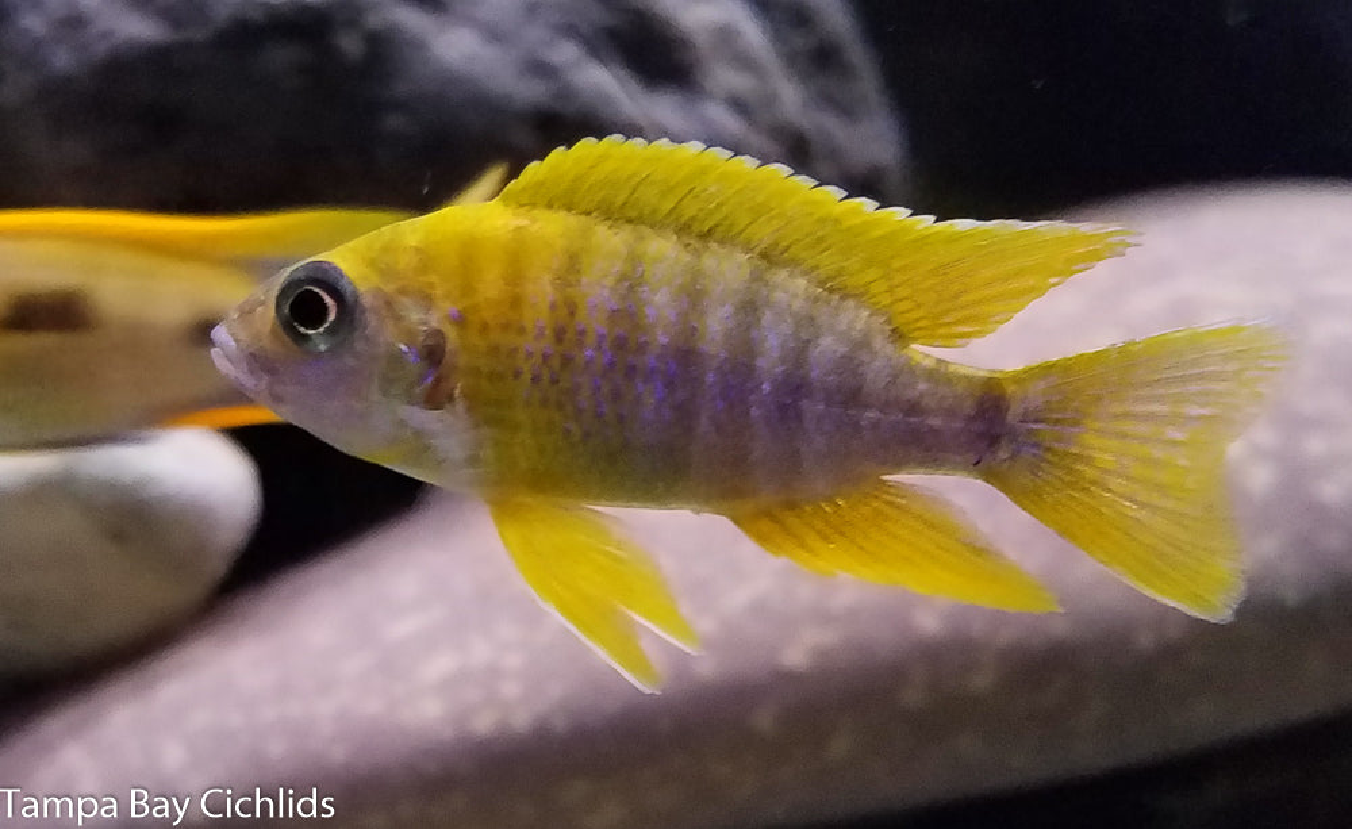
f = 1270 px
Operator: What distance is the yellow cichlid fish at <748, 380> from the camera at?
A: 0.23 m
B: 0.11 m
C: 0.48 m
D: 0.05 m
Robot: B: 0.11 m
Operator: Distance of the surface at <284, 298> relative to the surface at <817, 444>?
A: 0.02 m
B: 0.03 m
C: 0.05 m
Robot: C: 0.05 m
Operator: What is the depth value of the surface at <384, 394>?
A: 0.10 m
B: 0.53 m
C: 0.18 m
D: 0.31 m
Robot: A: 0.10 m
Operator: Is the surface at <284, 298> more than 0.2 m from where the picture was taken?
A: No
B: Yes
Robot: A: No
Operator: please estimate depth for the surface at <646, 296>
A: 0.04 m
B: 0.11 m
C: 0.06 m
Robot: B: 0.11 m
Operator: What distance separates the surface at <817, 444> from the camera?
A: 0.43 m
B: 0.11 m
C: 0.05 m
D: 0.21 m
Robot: B: 0.11 m
